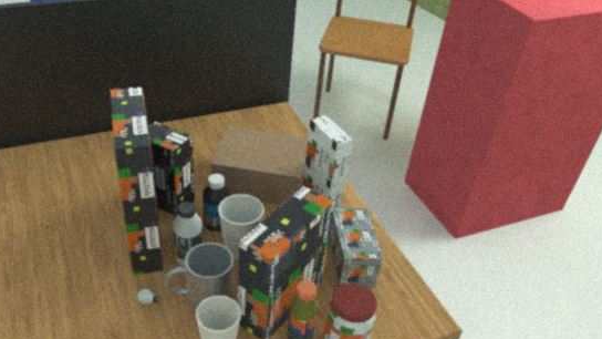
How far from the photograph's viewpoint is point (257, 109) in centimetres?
151.8

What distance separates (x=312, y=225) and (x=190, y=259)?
22.9 cm

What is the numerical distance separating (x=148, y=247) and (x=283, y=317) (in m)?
0.267

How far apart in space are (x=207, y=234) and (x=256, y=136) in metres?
0.256

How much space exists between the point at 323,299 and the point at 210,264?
21.2 centimetres

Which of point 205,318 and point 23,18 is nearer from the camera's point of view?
point 205,318

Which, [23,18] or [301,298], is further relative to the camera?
[23,18]

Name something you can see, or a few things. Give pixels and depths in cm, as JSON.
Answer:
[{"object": "box", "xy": [327, 160], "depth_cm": 113.0}, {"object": "bottle", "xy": [213, 202], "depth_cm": 109.8}]

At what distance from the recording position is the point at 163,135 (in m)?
1.101

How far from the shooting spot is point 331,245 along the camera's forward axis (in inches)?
44.12

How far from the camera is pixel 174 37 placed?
1330 mm

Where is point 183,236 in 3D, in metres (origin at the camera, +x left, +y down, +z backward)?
(0.211, 0.120, -1.021)

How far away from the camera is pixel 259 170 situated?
118.1 centimetres

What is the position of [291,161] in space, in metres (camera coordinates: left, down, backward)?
(0.021, -0.017, -1.214)

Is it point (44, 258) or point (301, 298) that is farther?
point (44, 258)

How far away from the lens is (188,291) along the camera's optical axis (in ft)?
3.200

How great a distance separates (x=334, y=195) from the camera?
117.0cm

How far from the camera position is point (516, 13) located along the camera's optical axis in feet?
6.489
